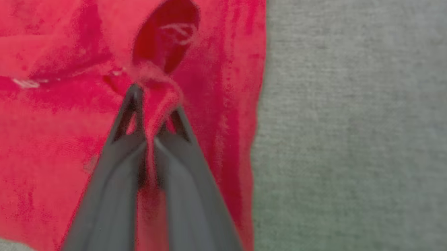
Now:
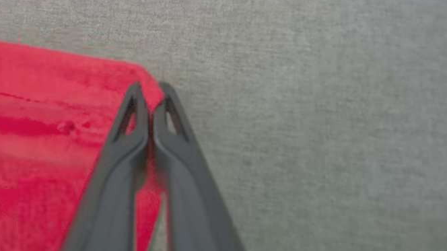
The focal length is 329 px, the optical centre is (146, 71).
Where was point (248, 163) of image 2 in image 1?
[322, 48]
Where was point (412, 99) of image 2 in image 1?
out of view
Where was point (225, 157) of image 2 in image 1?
[293, 45]
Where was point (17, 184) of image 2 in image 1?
[47, 96]
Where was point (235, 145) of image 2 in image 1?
[303, 30]
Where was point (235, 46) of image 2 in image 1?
out of view
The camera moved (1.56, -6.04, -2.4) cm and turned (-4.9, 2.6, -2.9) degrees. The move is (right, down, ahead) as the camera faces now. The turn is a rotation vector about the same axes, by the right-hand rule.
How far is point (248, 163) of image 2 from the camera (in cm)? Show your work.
Same point in image 1: (322, 48)
Lens distortion: small
With the camera's turn undone = (322, 48) rotated by (4.9, -2.6, 2.9) degrees = (306, 29)
Disparity in y = 29 - 163 = -134 px
Pixels from centre = 29 - 71 = -42 px
Depth = (focal length * move down - pixels from centre * move ahead) / disparity = (329 * (-6.04) - (-42) * (-2.4)) / (-134) = (-1987.16 - 100.8) / (-134) = -2087.96 / (-134) = 15.6 cm
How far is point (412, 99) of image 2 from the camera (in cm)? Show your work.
Same point in image 1: out of view, so can't triangulate
Depth by eye ~ 15.2 cm
